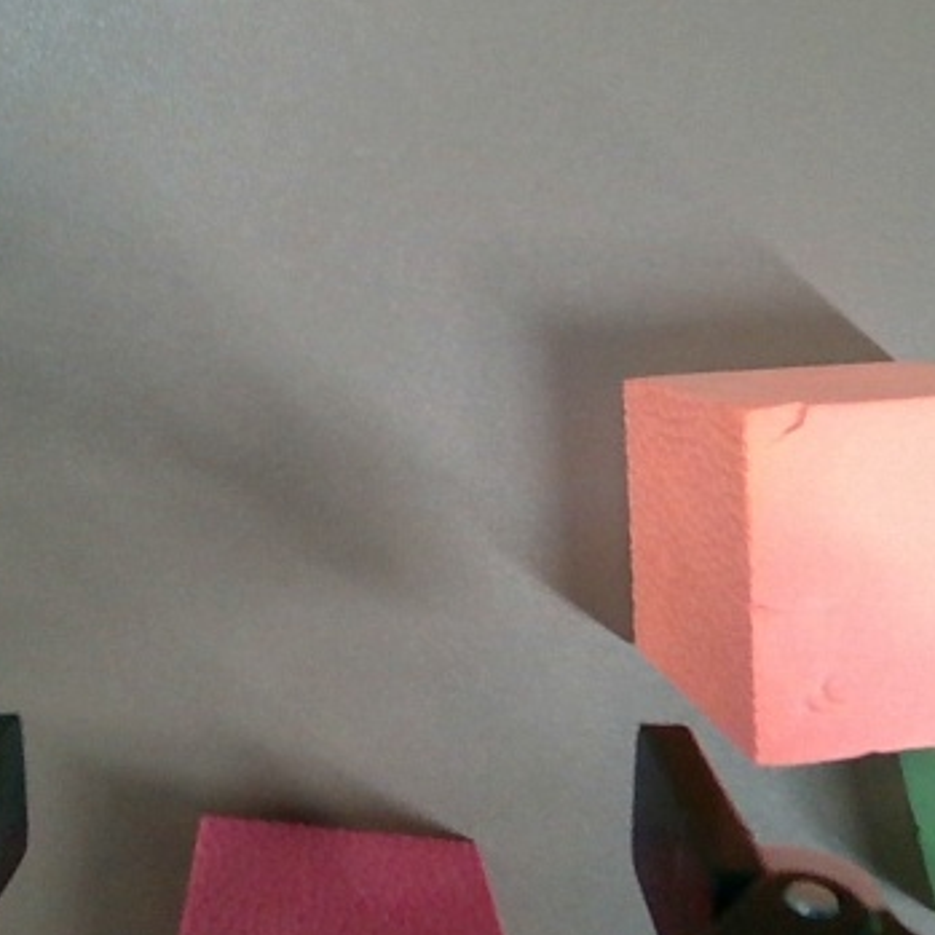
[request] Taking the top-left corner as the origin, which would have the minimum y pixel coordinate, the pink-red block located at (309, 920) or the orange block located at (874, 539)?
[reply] The orange block.
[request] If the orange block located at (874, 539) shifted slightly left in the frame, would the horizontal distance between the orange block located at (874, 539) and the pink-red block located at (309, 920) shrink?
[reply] Yes.
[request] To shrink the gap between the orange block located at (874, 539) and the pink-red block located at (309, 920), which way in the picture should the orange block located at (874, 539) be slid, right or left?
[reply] Left.
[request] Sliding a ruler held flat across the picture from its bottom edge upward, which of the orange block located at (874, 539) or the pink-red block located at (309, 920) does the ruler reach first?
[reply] The pink-red block.
